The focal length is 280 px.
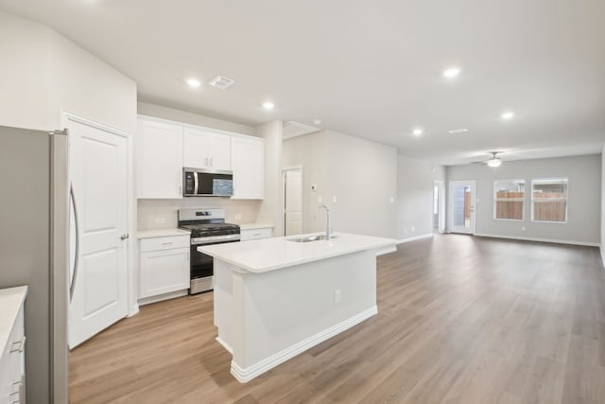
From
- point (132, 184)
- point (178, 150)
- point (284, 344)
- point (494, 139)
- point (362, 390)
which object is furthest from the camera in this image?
point (494, 139)

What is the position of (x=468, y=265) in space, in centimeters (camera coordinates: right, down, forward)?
(331, 127, 554)

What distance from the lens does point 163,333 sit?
2.75m

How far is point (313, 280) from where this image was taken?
254 cm

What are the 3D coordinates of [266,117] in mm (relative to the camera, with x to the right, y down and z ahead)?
(-590, -1365, 4500)

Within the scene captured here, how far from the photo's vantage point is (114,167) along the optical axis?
2.91m

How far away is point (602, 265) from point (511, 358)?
5.28m

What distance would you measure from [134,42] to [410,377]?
3538mm

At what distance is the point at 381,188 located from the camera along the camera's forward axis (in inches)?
259

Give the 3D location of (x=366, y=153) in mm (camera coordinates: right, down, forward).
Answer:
(1419, -1072, 6172)

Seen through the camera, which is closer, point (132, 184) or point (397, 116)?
point (132, 184)

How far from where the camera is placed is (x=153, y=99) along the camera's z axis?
3.73 meters

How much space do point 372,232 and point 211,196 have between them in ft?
12.6

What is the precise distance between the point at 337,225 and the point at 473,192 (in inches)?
279

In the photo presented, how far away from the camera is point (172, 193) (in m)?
3.80

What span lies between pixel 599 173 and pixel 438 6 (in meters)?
9.14

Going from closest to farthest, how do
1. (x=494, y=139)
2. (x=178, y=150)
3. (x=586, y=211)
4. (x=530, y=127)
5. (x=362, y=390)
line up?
1. (x=362, y=390)
2. (x=178, y=150)
3. (x=530, y=127)
4. (x=494, y=139)
5. (x=586, y=211)

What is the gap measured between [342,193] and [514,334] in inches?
135

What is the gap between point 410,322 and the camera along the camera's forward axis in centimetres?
303

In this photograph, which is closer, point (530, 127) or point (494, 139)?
point (530, 127)

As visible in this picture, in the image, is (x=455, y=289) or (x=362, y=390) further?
(x=455, y=289)

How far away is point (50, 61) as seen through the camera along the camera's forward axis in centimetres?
219

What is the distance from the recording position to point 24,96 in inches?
82.3
